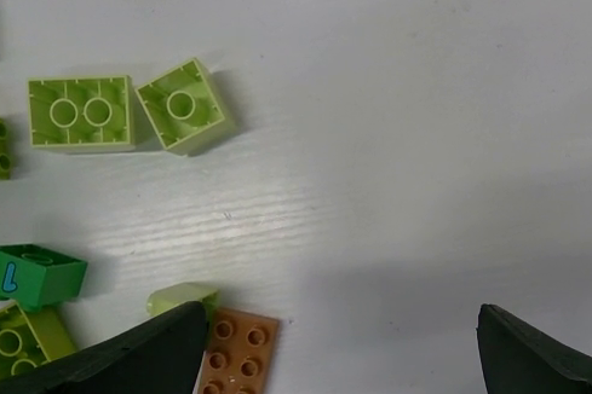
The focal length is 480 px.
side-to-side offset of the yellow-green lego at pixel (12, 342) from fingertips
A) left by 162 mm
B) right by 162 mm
A
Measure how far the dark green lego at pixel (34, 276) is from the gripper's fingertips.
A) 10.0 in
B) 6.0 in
B
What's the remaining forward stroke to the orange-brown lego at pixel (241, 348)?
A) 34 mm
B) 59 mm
A
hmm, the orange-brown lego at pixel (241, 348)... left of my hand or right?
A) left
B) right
A
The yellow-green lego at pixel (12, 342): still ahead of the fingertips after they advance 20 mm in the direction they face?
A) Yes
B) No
A
